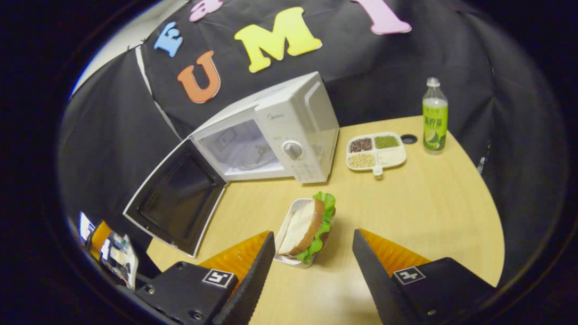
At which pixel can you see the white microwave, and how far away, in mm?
[283,131], 342 mm

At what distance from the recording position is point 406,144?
1.319ft

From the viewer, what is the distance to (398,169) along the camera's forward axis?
34.7 centimetres

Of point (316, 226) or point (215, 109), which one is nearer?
point (316, 226)

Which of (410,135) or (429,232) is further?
(410,135)

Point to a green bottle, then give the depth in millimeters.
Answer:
(436,115), 252 millimeters

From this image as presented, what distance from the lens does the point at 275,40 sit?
0.564 m

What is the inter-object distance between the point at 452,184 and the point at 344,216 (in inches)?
10.07

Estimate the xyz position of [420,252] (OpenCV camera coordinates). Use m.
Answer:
(0.205, 0.164, 0.175)

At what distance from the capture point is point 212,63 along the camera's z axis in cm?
68.8

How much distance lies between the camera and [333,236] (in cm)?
28.6

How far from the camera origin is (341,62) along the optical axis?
548 millimetres

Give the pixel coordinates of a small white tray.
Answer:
(299, 204)

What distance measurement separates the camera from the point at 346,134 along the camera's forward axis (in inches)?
22.85

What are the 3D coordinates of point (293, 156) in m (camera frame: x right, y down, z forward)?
(0.010, -0.015, 0.360)

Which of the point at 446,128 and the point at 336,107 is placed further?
the point at 336,107

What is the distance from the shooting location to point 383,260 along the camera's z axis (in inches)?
3.09

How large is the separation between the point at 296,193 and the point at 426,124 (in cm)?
37.7

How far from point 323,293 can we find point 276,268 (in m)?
0.110

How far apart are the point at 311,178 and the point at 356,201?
126 millimetres
